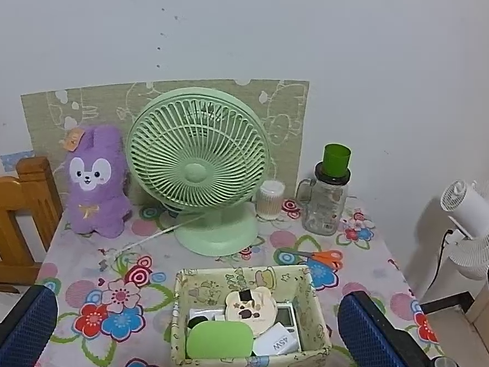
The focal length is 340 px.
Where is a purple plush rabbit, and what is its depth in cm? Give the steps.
Location: (97, 205)
Edge pixels: (96, 126), (100, 234)
Size in pixels = √((100 - 96)² + (234 - 126)²) = 108 px
Physical size ≈ 21.9 cm
Depth = focal length · physical size / size in pixels = 340 · 21.9 / 108 = 68.9 cm
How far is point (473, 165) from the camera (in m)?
0.763
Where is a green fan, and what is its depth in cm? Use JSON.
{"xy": [195, 145], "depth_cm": 45.9}
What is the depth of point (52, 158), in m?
0.704
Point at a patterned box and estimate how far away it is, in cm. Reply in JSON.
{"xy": [198, 287], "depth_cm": 49.2}
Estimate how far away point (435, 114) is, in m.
0.674
